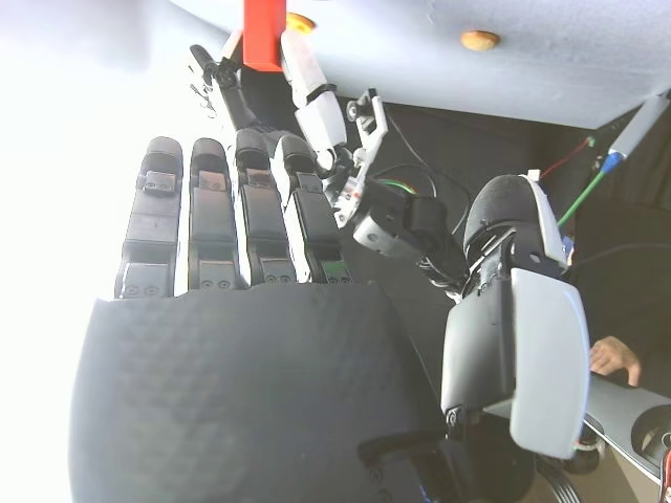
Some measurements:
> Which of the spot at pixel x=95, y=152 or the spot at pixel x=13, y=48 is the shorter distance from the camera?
the spot at pixel x=13, y=48
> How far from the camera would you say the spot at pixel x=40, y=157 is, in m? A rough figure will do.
roughly 0.38 m
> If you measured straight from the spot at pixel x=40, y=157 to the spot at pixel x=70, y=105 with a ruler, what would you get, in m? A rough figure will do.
roughly 0.08 m
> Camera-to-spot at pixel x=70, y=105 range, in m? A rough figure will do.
roughly 0.40 m
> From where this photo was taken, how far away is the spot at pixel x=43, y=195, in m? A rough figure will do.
roughly 0.39 m
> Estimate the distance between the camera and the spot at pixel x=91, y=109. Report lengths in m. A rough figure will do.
roughly 0.43 m
